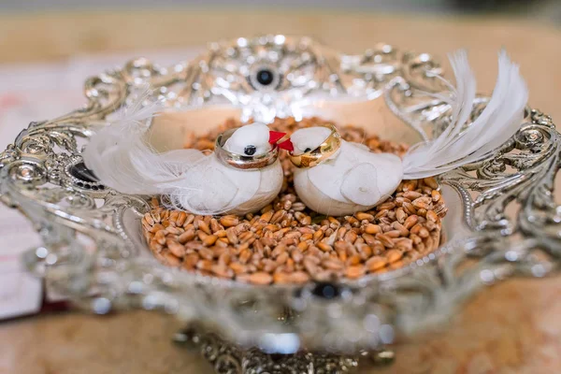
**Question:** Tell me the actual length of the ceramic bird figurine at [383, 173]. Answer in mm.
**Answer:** Approx. 99 millimetres

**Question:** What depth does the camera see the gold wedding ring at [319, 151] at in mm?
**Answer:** Approx. 325 millimetres

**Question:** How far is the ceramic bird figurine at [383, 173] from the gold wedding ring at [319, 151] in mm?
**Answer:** Approx. 28 millimetres

